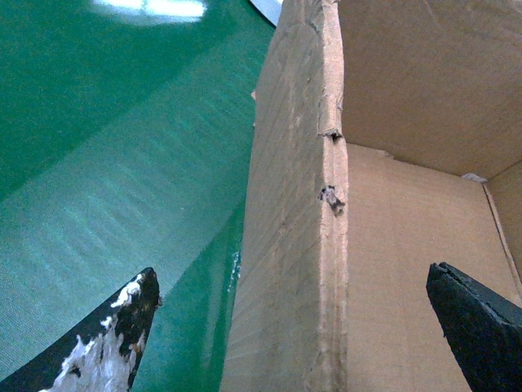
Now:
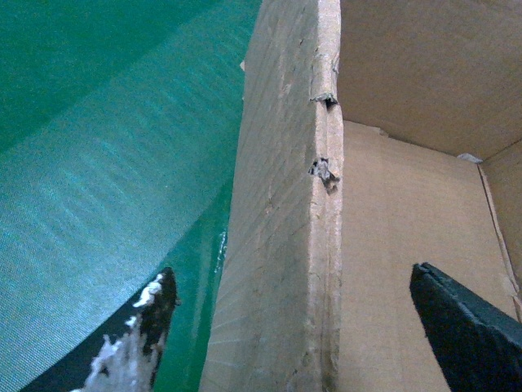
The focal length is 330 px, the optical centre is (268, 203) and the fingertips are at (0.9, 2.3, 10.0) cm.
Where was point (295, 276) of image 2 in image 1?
[308, 289]
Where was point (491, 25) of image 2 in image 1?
[486, 55]
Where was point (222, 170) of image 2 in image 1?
[234, 192]
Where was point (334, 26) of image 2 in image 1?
[338, 69]
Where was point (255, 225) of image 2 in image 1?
[270, 245]
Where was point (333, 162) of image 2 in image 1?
[339, 189]
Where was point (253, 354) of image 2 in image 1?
[271, 361]
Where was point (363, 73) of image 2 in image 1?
[366, 100]
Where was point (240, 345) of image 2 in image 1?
[258, 355]
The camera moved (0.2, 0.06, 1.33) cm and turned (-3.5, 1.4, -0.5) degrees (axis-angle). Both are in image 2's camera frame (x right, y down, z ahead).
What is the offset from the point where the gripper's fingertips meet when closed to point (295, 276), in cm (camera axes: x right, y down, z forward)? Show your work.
Same point in image 1: (308, 289)
Lens distortion: small
Corrected for the turn = (308, 289) rotated by (3.5, -1.4, 0.5) degrees = (299, 268)
Shift in y = 268 - 276 = -8 px, too small to triangulate
Depth ~ 8.0 cm
Right of the camera = (x - centre x) * depth / focal length = (295 - 268) * 8.0 / 330 = 0.7 cm
Down from the camera = (y - centre y) * depth / focal length = (276 - 203) * 8.0 / 330 = 1.8 cm
Offset = (right, down, depth) - fingertips = (0.7, 1.8, 8.0) - (0.9, 2.3, 10.0) = (-0.2, -0.5, -2.0) cm
Between the fingers? maybe
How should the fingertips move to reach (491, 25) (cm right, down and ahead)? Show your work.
Same point in image 1: (486, 55)
Lens distortion: small
Corrected for the turn = (486, 55) rotated by (3.5, -1.4, 0.5) degrees = (482, 35)
Shift in y = 35 - 25 = 10 px
Pixels from centre = 35 - 203 = -168 px
Depth = (focal length * move down - pixels from centre * move ahead) / shift = (330 * 0.06 - (-168) * 1.33) / 10 = (19.8 - (-223.44)) / 10 = 243.24 / 10 = 24.3 cm
Right of the camera = (x - centre x) * depth / focal length = (491 - 268) * 24.3 / 330 = 16.4 cm
Down from the camera = (y - centre y) * depth / focal length = (25 - 203) * 24.3 / 330 = -13.1 cm
Offset = (right, down, depth) - fingertips = (16.4, -13.1, 24.3) - (0.9, 2.3, 10.0) = (15.5, -15.4, 14.3) cm
Between the fingers? no
